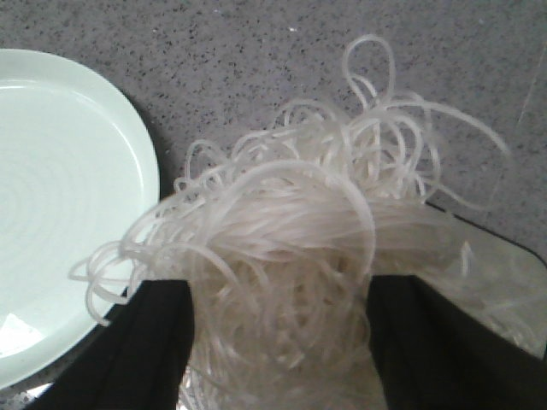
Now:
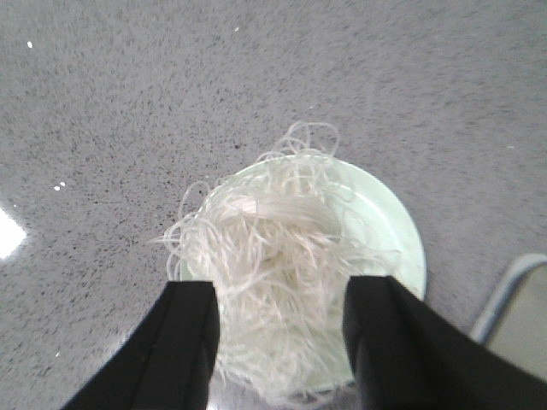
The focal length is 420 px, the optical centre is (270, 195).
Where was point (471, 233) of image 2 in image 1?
[238, 139]
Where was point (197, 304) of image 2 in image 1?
on the gripper
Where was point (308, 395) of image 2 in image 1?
out of view
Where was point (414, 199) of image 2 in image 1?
[164, 101]
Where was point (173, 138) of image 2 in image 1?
out of view
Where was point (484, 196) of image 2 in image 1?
[257, 89]
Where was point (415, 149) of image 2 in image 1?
[170, 37]
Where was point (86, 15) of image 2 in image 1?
out of view
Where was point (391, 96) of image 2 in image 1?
out of view
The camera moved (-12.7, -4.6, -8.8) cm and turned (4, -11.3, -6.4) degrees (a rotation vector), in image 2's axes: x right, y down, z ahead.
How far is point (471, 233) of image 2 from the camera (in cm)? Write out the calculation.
In image 1: (238, 139)
Lens distortion: small
Without the rotation = (238, 139) rotated by (-4, 11.3, 6.4) degrees = (326, 170)
Shift in x = 326 - 471 = -145 px
Pixels from centre = 326 - 270 = 56 px
Depth = (focal length · move right - pixels from centre · move ahead) / shift = (420 · (-12.7) - 56 · (-8.8)) / (-145) = (-5334 - (-492.8)) / (-145) = -4841.2 / (-145) = 33.4 cm
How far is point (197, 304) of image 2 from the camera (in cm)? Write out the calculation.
In image 1: it moves with the camera, so can't triangulate
Estimated depth ≈ 9.8 cm
